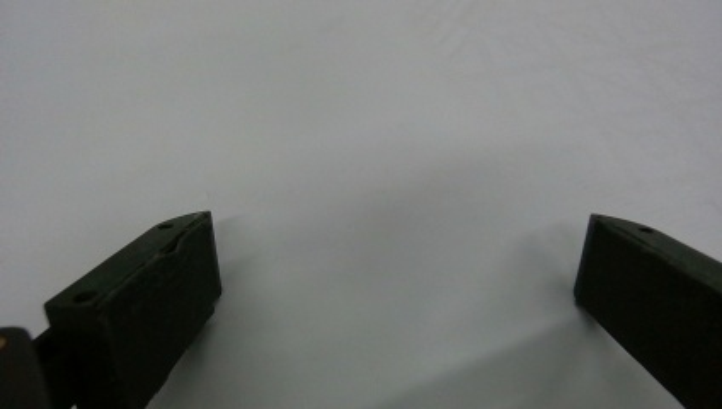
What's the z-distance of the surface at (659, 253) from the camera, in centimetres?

6.6 centimetres

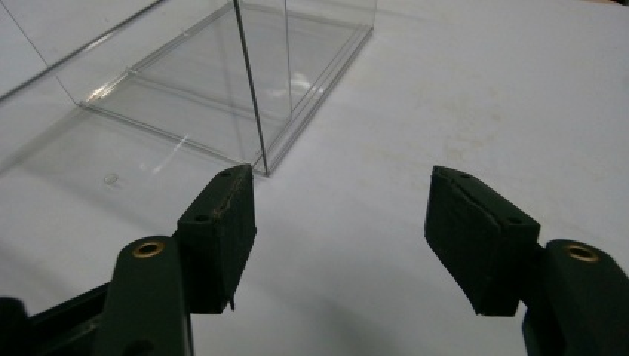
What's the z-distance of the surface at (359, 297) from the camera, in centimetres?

13.9 centimetres

